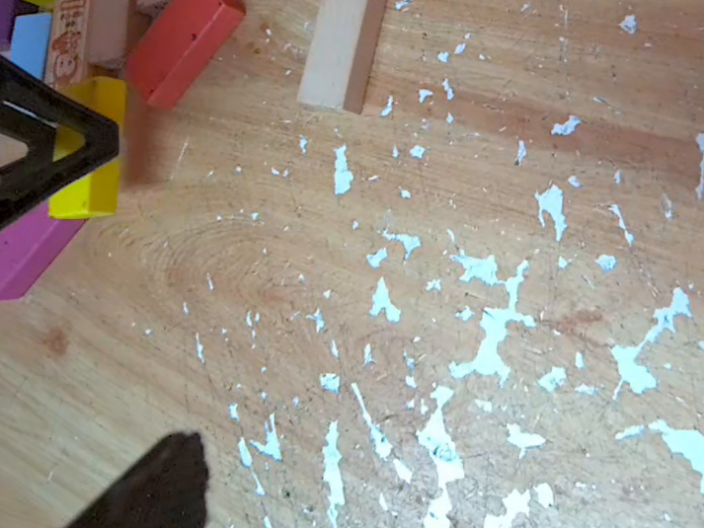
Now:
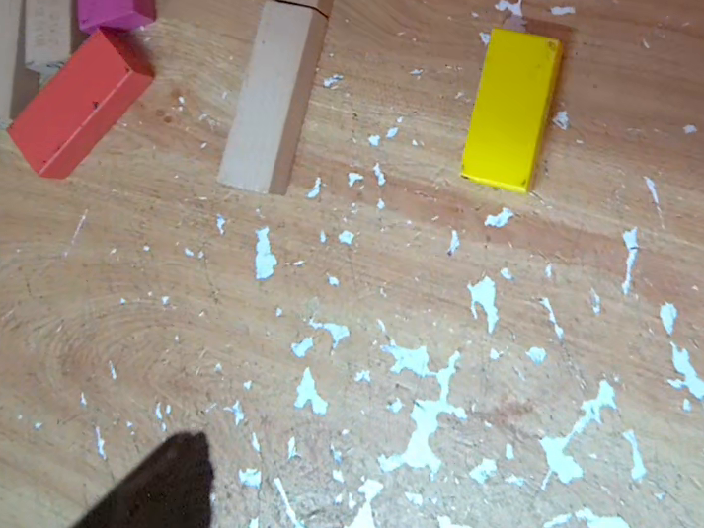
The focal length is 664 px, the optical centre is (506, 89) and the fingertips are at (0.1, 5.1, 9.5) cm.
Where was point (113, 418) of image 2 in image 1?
[210, 326]
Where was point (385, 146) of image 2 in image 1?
[453, 62]
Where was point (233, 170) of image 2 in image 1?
[309, 90]
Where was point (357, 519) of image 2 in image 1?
[429, 424]
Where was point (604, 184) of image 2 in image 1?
[675, 86]
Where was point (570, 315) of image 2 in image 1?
[640, 221]
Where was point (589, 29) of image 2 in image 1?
out of view
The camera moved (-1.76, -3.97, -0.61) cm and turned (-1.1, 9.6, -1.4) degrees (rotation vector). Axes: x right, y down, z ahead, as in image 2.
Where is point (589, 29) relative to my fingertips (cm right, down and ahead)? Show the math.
Match in image 1: out of view, so can't triangulate
Depth by eye ≈ 27.6 cm
Right of the camera = (x - centre x) * depth / focal length = (589 - 506) * 27.6 / 664 = 3.5 cm
Down from the camera = (y - centre y) * depth / focal length = (29 - 89) * 27.6 / 664 = -2.5 cm
Offset = (right, down, depth) - fingertips = (3.5, -2.5, 27.6) - (0.1, 5.1, 9.5) = (3.4, -7.6, 18.1) cm
Between the fingers? no
